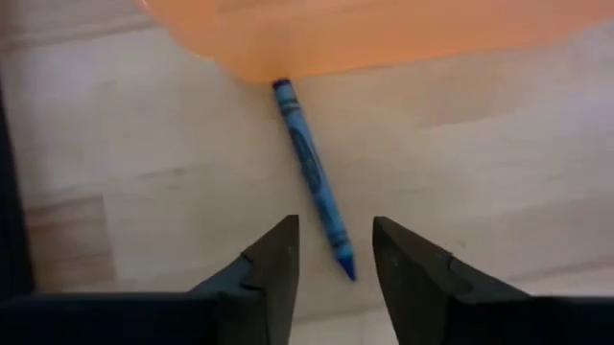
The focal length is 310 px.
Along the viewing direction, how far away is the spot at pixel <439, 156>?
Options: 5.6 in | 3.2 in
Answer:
5.6 in
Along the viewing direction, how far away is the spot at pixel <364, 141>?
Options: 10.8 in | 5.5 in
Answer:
5.5 in
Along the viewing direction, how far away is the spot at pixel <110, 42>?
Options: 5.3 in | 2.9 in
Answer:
5.3 in
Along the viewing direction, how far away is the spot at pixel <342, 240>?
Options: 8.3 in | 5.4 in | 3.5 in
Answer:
5.4 in
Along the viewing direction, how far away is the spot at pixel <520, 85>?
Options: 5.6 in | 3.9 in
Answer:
5.6 in
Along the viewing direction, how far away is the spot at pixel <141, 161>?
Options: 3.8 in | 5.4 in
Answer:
5.4 in
